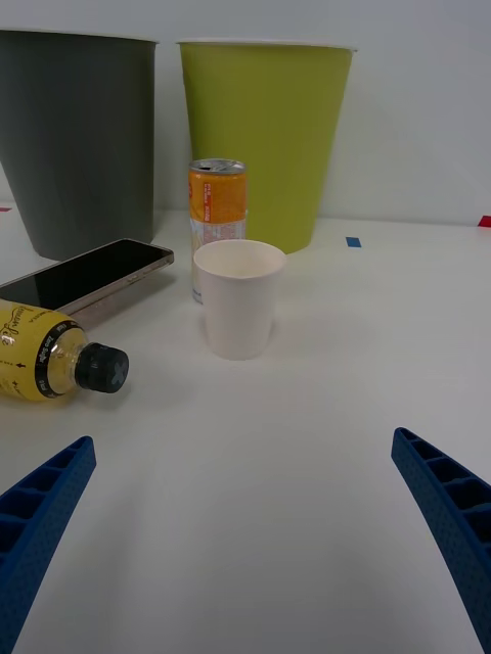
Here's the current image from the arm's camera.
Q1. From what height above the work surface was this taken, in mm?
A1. 210 mm

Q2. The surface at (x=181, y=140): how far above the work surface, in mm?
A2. 106 mm

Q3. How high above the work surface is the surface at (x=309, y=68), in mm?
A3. 208 mm

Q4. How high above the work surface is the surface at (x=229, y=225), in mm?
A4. 86 mm

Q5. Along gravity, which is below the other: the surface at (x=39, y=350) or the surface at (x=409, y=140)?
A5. The surface at (x=39, y=350)

